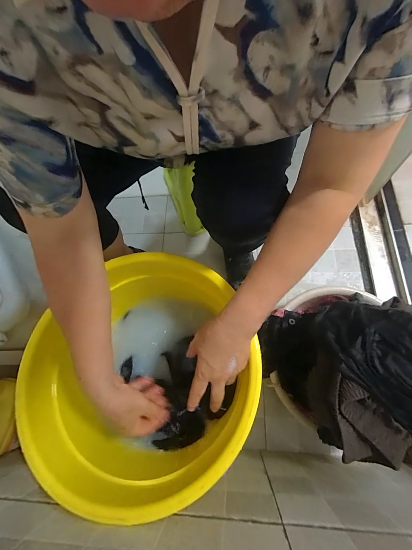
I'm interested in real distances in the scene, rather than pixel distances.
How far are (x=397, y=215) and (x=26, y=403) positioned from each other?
983mm

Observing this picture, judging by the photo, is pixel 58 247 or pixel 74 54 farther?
pixel 58 247

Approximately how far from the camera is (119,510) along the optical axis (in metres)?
0.318

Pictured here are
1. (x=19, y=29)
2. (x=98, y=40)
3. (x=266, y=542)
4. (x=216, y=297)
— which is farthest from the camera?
(x=216, y=297)

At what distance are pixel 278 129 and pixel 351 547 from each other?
1.591 ft

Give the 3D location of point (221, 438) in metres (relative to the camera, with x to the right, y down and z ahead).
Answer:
(0.022, 0.240, 0.365)

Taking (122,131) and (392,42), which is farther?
(122,131)

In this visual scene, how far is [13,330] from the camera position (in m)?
0.434

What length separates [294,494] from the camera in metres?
0.405

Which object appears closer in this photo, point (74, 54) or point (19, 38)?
point (19, 38)

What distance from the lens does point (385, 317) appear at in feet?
1.287

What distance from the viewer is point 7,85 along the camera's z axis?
0.558ft

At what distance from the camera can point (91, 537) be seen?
0.948ft

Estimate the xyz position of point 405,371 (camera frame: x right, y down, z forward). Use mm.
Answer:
(274, 133, 342)

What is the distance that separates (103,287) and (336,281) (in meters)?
0.674

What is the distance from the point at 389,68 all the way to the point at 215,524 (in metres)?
0.512

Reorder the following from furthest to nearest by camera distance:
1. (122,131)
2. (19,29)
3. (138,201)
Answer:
(138,201), (122,131), (19,29)

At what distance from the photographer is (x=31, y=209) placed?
0.261 m

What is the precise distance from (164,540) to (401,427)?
339mm

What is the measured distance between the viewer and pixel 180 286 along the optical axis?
0.499m

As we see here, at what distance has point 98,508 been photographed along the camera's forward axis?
32.0cm

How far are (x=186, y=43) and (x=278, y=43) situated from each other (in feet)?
0.241

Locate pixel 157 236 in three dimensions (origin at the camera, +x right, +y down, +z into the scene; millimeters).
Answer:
(-162, -129, 830)
